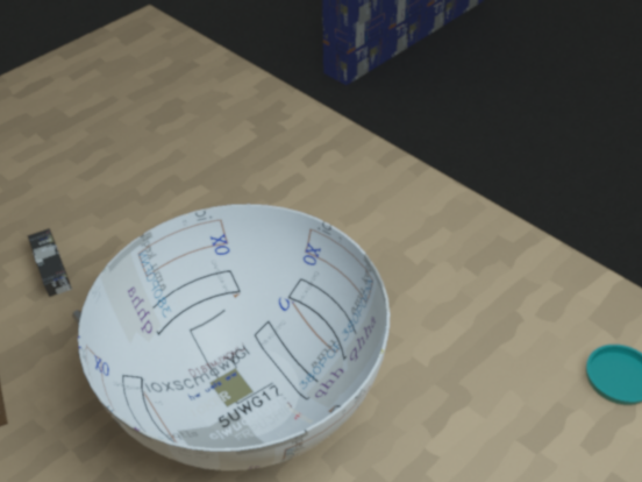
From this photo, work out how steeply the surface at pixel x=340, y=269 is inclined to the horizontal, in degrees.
71
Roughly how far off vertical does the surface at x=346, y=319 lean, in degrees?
36
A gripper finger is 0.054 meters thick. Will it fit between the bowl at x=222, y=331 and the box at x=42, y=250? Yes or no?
yes
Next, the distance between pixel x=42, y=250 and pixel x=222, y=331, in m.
0.192
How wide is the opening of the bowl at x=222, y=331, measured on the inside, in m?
0.208
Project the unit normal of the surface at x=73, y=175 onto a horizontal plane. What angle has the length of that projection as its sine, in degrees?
0
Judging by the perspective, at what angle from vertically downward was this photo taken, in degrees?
44
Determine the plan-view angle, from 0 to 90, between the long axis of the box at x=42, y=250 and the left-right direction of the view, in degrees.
63
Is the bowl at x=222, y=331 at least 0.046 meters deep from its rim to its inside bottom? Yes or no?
yes
